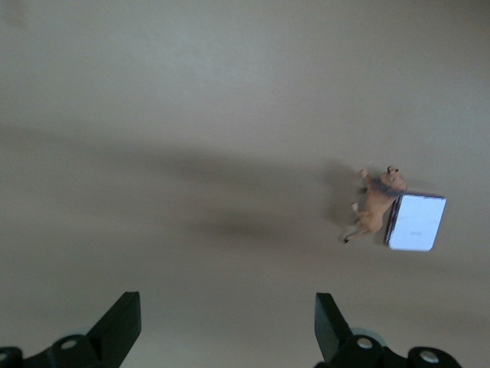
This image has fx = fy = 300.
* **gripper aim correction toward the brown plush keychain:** Right 7.0 inches, up 1.7 inches
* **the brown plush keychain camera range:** 14.2 inches
